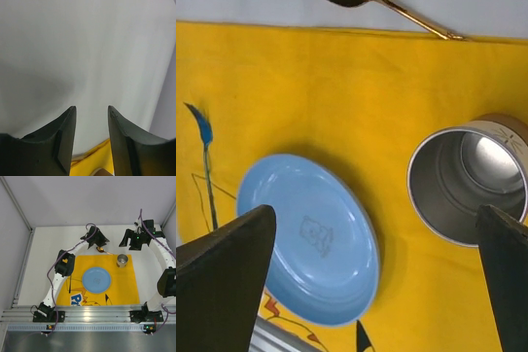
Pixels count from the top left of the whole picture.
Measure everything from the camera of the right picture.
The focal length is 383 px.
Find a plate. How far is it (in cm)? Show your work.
Location: (306, 250)
Opposite edges: (278, 153), (346, 325)
Size in the image = √((346 − 278)² + (325 − 153)²) = 185 px
True size ≈ 19.6 cm
Depth = focal length × true size / size in the image = 383 × 19.6 / 185 = 40.6 cm
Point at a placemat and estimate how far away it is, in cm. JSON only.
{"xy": [365, 89], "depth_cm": 34.4}
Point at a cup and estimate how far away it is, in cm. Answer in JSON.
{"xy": [472, 182], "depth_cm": 31.0}
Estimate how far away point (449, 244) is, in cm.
34.2
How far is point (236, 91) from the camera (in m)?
0.433
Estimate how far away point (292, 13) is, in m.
0.366
